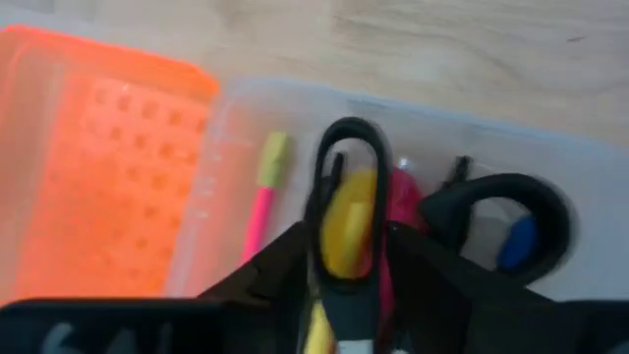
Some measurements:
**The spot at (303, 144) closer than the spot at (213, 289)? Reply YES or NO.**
NO.

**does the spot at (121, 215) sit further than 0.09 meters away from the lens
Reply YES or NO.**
YES.

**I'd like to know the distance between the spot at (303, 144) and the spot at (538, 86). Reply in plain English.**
The actual distance between the spot at (303, 144) and the spot at (538, 86) is close to 0.087 meters.

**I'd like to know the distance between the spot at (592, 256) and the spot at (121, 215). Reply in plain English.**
The direct distance between the spot at (592, 256) and the spot at (121, 215) works out to 0.204 meters.

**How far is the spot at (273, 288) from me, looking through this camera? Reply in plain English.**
From the viewpoint of this photo, the spot at (273, 288) is 0.062 meters away.

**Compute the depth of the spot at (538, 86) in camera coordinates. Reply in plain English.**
The camera is separated from the spot at (538, 86) by 0.109 meters.

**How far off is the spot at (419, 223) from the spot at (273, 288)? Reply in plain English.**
The real-world distance between the spot at (273, 288) and the spot at (419, 223) is approximately 0.061 meters.

